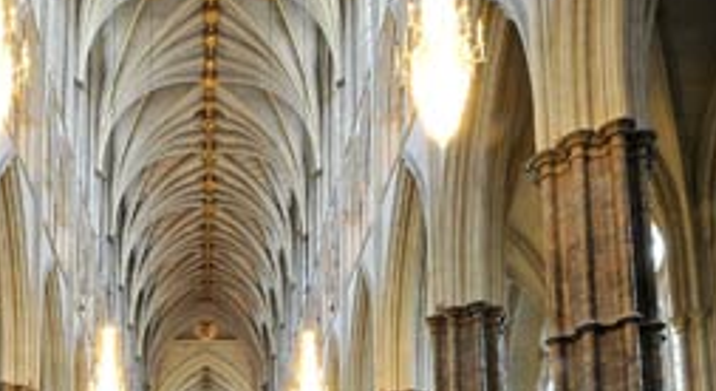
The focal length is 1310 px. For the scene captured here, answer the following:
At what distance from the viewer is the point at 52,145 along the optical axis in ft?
114

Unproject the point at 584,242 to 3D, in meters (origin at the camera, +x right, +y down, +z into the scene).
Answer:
(2.90, 0.61, 17.32)

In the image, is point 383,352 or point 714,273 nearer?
point 714,273

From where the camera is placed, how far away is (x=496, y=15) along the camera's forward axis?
2234 centimetres

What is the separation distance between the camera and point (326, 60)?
149ft

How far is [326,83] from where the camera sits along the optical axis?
4517cm

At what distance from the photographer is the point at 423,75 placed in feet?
54.5

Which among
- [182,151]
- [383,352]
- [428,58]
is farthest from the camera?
[182,151]

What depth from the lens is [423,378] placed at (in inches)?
1251

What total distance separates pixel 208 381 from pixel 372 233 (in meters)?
46.5

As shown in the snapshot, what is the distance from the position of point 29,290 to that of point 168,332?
43128mm

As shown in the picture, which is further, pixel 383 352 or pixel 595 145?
pixel 383 352

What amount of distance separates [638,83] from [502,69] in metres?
5.50

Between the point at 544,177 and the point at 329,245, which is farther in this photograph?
the point at 329,245

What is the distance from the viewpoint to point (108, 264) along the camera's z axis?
50648 mm

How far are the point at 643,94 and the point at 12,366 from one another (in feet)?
56.5

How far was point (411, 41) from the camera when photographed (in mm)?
22162

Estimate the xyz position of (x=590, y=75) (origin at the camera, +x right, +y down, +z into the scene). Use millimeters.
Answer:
(3049, -1585, 17927)

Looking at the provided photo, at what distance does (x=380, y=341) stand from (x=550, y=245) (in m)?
14.6

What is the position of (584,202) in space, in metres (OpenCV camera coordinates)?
(2.92, 0.10, 17.49)

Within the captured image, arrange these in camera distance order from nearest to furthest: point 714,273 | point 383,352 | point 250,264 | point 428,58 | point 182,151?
point 428,58, point 714,273, point 383,352, point 182,151, point 250,264

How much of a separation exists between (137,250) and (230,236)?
6.34 meters

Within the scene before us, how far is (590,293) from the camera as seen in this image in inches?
670
